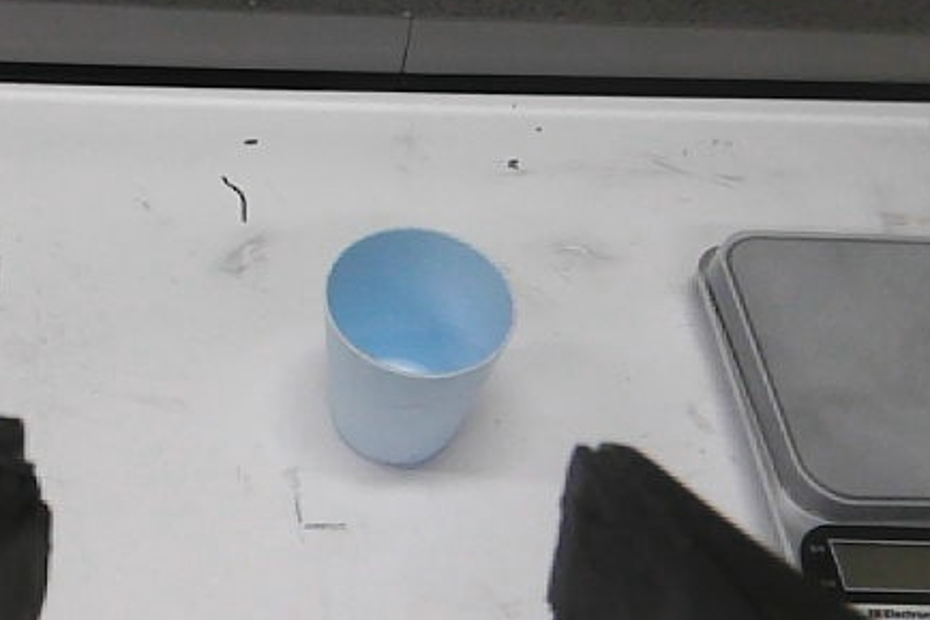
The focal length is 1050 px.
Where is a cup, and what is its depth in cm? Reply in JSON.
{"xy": [418, 305], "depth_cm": 46.0}
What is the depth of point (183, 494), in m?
0.438
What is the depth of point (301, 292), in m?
0.515
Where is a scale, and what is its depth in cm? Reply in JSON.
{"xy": [862, 342], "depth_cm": 46.8}
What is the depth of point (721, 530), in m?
0.090
